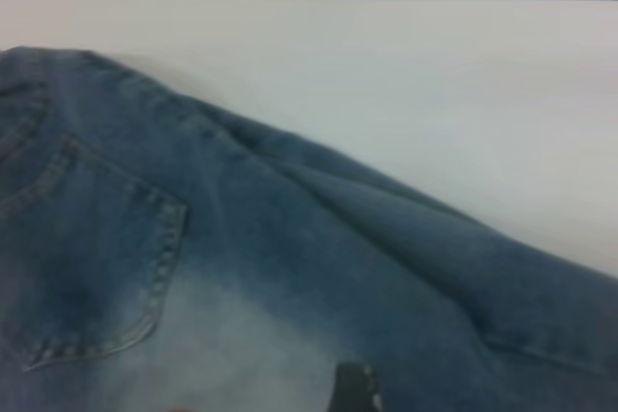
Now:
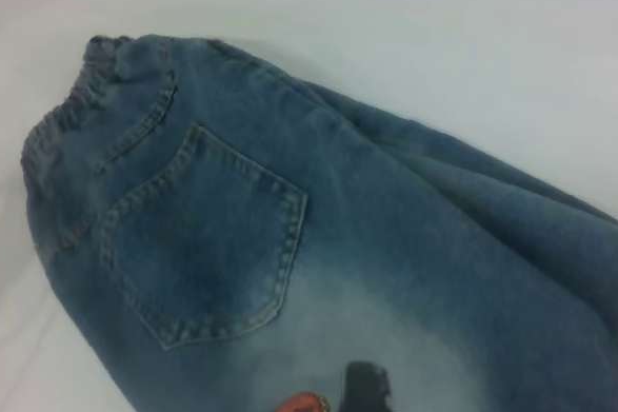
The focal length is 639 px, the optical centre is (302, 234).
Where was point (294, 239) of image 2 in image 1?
[171, 252]
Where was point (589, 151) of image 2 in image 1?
[459, 160]
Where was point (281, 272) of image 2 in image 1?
[157, 286]
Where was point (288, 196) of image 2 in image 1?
[166, 207]
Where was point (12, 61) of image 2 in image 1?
out of view
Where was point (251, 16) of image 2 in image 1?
[134, 33]
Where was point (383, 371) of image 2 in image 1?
[260, 385]
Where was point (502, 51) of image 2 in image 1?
[380, 67]
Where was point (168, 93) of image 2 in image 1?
[40, 106]
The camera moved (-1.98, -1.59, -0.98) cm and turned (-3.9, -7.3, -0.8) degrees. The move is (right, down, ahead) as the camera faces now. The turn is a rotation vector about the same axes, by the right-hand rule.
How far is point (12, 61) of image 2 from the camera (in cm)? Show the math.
Match in image 1: out of view, so can't triangulate
Depth by eye ≈ 53.7 cm
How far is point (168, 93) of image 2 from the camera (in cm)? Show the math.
Match in image 1: (40, 106)
Lens distortion: small
Without the rotation = (40, 106) rotated by (3.9, 7.3, 0.8) degrees = (130, 63)
Disparity in x = 130 - 168 = -38 px
Pixels from centre = 130 - 302 = -172 px
Depth = (focal length · move right - pixels from centre · move ahead) / disparity = (639 · (-1.98) - (-172) · (-0.98)) / (-38) = (-1265.22 - 168.56) / (-38) = -1433.78 / (-38) = 37.7 cm
